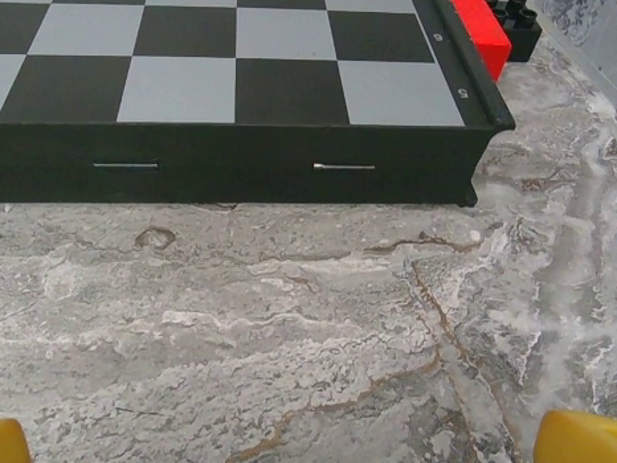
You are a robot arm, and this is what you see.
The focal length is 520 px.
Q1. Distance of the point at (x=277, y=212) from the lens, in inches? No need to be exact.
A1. 8 in

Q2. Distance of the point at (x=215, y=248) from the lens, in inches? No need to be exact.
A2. 8 in

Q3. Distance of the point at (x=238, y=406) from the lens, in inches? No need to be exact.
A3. 6 in

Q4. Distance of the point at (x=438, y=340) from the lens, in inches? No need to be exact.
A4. 7 in

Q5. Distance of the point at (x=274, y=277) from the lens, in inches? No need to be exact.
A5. 7 in

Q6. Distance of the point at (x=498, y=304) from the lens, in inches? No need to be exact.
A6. 7 in

